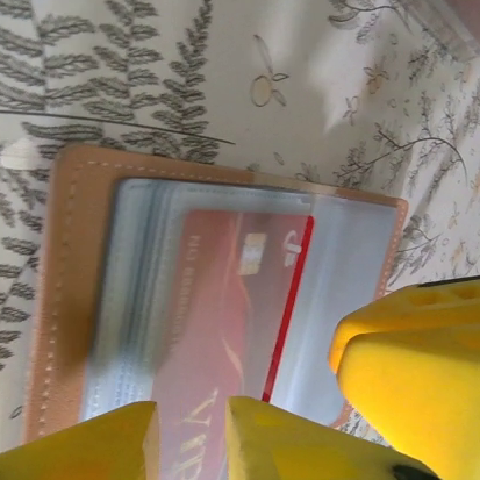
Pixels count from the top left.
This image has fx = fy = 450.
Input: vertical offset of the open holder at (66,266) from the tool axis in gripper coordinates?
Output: 32 mm up
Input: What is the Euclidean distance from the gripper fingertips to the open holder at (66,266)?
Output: 41 mm
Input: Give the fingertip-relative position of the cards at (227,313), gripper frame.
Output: 9 mm right / 8 mm up / 29 mm forward
